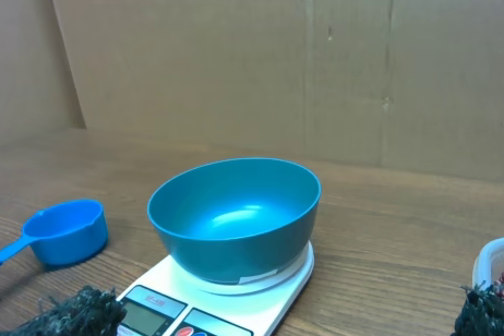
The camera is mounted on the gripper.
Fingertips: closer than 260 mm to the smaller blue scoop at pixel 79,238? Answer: nope
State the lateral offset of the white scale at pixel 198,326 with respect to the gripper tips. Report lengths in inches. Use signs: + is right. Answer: -3.2
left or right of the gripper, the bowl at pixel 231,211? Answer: left
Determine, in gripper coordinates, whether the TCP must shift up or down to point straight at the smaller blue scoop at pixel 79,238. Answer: down
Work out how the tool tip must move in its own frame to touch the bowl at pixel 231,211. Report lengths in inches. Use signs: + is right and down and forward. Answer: (-2.8, 5.5, 11.6)
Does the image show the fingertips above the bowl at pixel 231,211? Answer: nope
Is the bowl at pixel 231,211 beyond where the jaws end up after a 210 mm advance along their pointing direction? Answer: yep
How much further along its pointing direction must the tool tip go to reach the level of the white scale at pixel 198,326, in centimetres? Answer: 15.0
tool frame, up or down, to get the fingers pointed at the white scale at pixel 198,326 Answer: down
